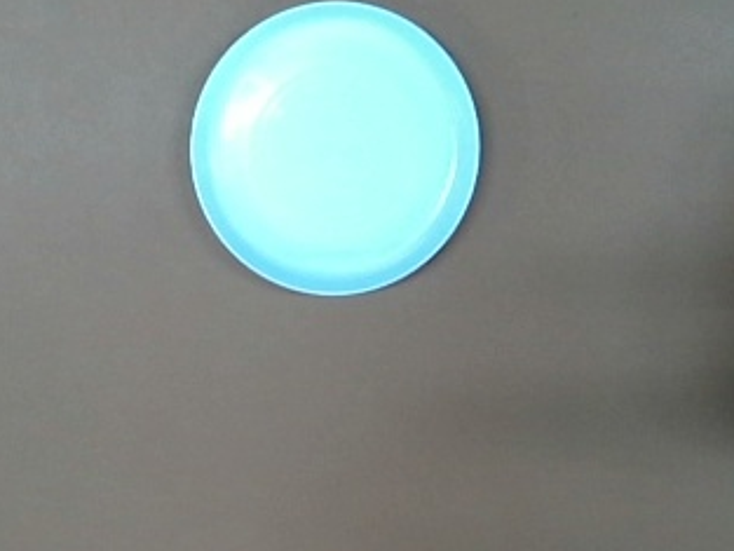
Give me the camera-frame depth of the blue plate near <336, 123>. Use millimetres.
It's about 593 mm away.

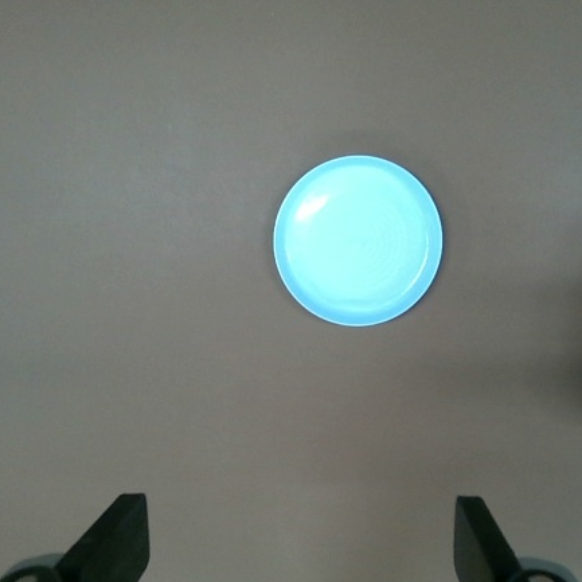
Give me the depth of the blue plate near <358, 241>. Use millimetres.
It's about 586 mm away.

